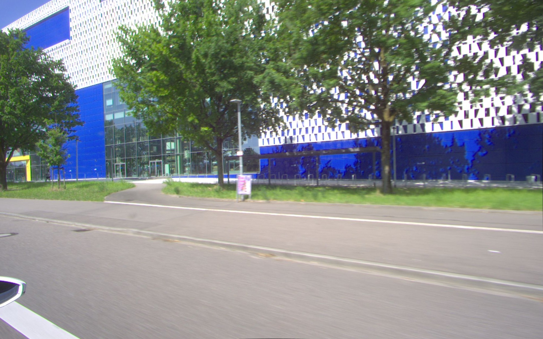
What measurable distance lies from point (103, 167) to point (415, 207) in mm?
49276

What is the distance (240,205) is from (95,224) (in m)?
5.16

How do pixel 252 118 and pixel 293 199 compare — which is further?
pixel 252 118

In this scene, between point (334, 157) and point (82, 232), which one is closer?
point (82, 232)

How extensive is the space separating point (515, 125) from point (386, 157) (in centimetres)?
1490

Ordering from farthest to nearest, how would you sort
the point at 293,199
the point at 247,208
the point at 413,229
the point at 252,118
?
the point at 252,118, the point at 293,199, the point at 247,208, the point at 413,229

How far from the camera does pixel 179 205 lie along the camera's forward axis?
12.4 meters

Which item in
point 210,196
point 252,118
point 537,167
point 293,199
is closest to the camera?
point 293,199

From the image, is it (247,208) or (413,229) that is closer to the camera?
(413,229)

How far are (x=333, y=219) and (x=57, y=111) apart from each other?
102ft

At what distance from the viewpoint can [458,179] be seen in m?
24.0

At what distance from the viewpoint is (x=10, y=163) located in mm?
27756

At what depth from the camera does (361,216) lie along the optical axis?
8.57 metres

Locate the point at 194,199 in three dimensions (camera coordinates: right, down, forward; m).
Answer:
(-4.10, 1.23, 14.70)

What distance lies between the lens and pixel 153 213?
33.4ft

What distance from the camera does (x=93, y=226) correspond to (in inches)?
344

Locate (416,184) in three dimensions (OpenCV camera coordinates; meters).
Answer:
(11.53, 0.75, 22.13)

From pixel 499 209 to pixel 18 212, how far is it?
18239 mm

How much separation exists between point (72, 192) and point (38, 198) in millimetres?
2470

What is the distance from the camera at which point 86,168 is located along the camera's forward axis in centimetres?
4821

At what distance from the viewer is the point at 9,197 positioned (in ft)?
62.8

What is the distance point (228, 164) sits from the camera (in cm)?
2592

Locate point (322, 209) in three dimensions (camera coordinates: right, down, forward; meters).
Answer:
(1.88, 1.22, 10.21)
